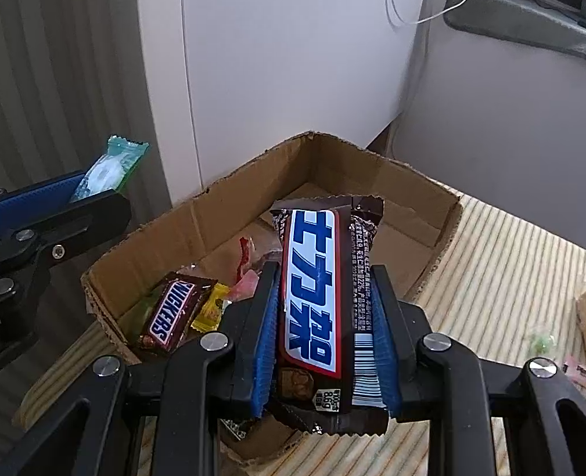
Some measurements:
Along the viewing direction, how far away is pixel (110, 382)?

~7 cm

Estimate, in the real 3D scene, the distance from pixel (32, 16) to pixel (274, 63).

~24 cm

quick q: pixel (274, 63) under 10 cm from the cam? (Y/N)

N

